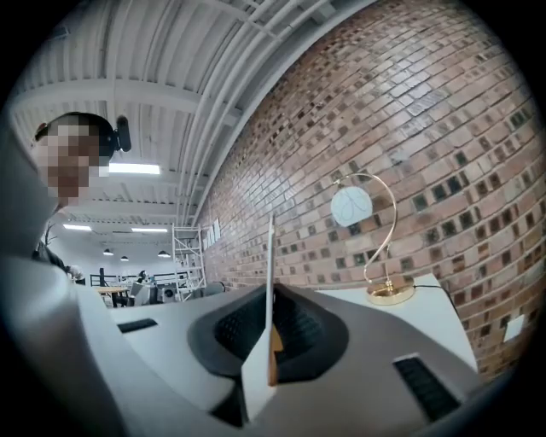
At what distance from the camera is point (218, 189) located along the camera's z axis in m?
1.76

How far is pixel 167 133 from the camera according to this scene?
4.650 feet

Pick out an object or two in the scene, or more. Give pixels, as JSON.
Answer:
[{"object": "card stand", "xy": [270, 282]}]

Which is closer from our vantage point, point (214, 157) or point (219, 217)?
point (219, 217)

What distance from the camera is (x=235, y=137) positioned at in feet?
4.61

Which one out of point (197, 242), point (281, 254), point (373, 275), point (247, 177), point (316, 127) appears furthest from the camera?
point (197, 242)

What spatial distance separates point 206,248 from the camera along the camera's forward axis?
2222 mm

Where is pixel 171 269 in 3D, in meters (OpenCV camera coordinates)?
(-3.597, 1.862, 3.689)

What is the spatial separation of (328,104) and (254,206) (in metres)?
0.84

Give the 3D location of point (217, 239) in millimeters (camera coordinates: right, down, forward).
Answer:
(-773, 315, 1704)

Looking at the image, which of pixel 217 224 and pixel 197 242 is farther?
pixel 197 242

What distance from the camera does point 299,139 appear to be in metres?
0.68

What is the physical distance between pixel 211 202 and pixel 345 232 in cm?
208.2

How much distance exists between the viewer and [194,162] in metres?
1.69

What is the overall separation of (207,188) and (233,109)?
1.45 m

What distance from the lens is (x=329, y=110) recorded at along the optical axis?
52.8 centimetres

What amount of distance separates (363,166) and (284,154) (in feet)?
1.62

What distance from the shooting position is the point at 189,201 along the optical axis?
265.0 centimetres
